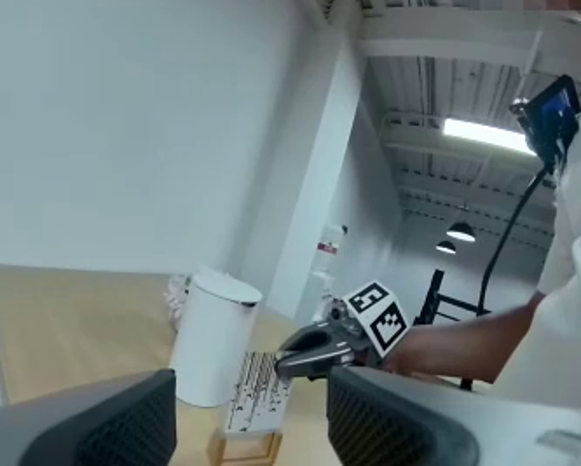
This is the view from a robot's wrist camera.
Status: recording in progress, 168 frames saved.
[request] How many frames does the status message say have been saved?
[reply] 168 frames
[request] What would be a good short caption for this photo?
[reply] Gripper reaching toward a table in a bright workspace
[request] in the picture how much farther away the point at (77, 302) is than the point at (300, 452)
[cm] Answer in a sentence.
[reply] From the viewpoint, the point at (77, 302) is farther than the point at (300, 452) by approximately 16.5 centimetres.
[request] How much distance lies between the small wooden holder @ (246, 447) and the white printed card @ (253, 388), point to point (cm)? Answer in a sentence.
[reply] Measured point to point, the small wooden holder @ (246, 447) and the white printed card @ (253, 388) are 11.7 centimetres apart.
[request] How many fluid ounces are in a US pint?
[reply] 16 fluid ounces
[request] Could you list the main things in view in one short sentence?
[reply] There's a white cylinder, a white printed card in a wooden holder, grippers, a cube with black-and-white markers, a person's arm, and ceiling lights.
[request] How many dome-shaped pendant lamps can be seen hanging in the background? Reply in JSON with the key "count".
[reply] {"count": 2}
